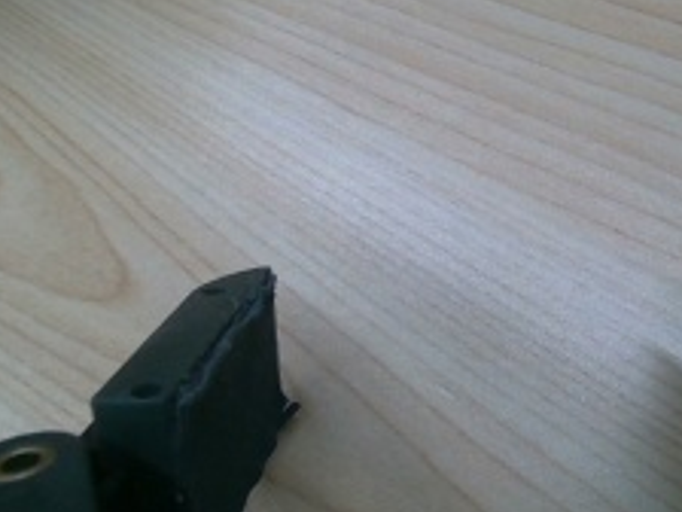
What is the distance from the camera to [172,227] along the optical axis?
0.417 feet

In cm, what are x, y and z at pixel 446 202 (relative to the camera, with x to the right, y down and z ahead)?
(2.0, -1.0, 12.2)

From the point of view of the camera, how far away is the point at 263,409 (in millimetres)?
84

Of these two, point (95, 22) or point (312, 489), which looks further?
point (95, 22)

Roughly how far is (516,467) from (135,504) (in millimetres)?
56

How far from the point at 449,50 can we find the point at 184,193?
0.208 ft

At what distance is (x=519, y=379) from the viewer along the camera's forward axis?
4.05 inches

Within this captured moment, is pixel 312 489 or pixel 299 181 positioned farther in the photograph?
pixel 299 181

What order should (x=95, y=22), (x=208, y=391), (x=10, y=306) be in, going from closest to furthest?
(x=208, y=391)
(x=10, y=306)
(x=95, y=22)

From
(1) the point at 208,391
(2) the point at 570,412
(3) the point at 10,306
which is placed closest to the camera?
(1) the point at 208,391

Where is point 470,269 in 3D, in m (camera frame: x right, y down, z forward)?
(0.023, 0.002, 0.114)

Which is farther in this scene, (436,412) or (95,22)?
(95,22)

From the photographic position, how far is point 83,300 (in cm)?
12.1

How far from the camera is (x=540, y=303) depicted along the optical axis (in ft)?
0.358

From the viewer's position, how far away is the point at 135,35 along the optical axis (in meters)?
0.156

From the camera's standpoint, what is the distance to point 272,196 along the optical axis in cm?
12.8

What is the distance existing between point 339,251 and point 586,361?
0.047 m

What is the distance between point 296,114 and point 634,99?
0.228 feet

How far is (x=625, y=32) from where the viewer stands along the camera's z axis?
0.139 metres

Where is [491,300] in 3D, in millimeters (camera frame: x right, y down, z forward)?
(26, 8, 111)

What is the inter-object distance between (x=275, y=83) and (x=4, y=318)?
0.221ft

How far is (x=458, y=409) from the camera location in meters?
0.102

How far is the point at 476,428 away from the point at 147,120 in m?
0.091
